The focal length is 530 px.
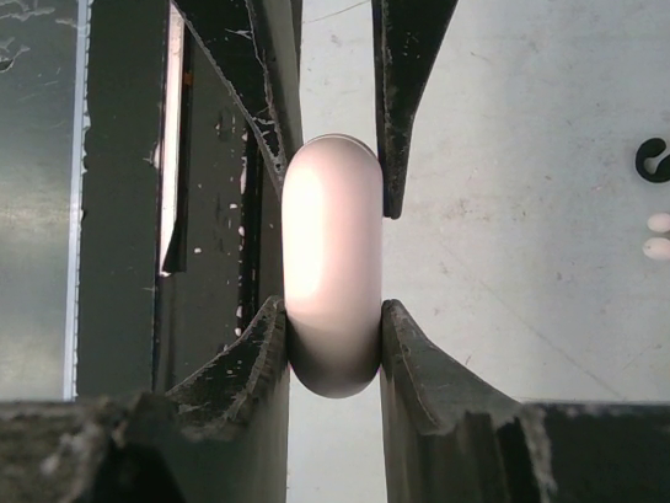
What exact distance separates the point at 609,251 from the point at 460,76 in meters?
0.14

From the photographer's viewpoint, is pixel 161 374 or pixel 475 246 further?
pixel 161 374

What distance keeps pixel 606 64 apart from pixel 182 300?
30.8 cm

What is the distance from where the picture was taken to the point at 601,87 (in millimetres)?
317

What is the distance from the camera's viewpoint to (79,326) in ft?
1.22

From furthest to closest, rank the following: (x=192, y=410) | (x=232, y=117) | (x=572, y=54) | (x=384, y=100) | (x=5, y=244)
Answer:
(x=5, y=244), (x=232, y=117), (x=572, y=54), (x=384, y=100), (x=192, y=410)

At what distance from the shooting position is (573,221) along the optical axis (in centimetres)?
32.0

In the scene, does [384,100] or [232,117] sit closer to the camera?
[384,100]

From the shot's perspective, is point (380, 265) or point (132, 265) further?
point (132, 265)

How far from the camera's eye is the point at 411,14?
0.338 feet

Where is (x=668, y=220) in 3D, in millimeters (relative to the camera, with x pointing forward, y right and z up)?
(304, 194, 18)

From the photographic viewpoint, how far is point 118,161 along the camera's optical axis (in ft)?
1.20

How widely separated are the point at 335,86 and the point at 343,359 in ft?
0.85

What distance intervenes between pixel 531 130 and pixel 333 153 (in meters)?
0.24

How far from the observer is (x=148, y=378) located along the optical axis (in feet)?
1.18

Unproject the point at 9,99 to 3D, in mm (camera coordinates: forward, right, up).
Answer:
(381, -237, 111)

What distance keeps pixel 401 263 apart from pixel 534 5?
180mm

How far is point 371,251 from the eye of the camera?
12.4cm

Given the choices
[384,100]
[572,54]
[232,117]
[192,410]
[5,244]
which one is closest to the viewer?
[192,410]

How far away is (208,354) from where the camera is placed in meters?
0.36

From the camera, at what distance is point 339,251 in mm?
120

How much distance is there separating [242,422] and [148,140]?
33.0 cm

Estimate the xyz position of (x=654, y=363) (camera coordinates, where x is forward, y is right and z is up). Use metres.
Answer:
(0.312, 0.190, -0.066)
